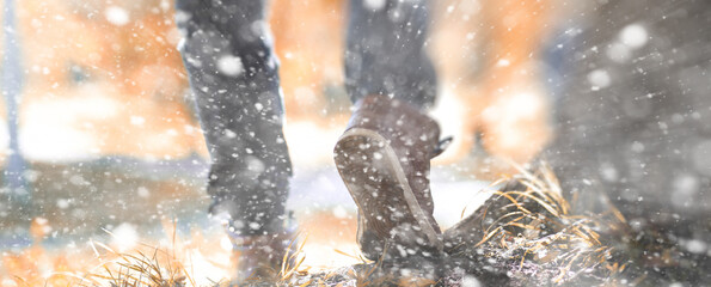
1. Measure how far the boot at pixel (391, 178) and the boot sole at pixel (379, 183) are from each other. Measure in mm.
22
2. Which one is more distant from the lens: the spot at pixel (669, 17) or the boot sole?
boot sole
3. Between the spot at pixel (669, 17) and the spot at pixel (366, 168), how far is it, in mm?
466
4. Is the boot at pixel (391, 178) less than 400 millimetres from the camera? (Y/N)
N.
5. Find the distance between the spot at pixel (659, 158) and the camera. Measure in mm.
635
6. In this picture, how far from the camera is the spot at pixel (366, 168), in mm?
773
